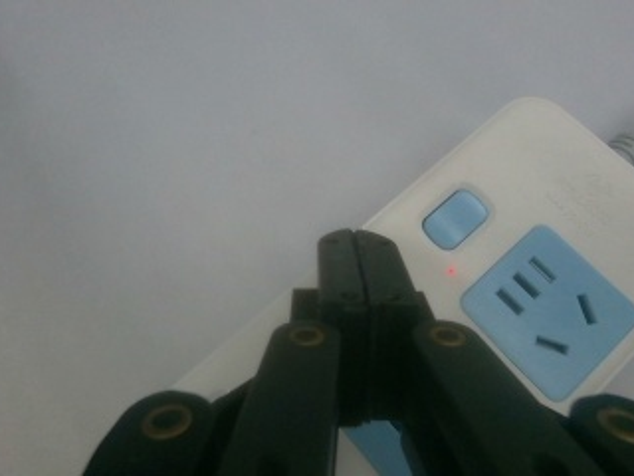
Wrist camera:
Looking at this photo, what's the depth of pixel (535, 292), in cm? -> 11.2
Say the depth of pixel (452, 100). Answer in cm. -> 16.1
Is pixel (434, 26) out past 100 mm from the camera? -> Yes
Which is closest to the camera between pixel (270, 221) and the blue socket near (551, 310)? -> blue socket near (551, 310)
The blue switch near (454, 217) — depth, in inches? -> 4.7
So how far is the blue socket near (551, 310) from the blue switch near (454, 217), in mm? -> 34
